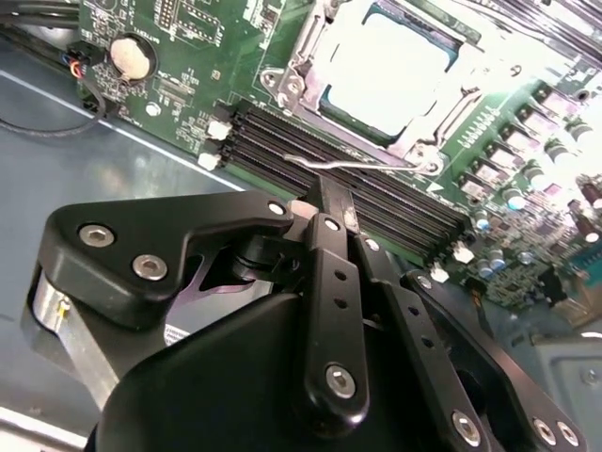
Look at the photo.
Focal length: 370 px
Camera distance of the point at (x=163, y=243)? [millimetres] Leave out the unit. 81
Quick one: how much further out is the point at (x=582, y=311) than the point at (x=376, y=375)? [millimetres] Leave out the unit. 124
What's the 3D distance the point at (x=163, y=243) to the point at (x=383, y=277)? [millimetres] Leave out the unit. 65
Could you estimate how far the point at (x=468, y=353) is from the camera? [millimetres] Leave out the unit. 101
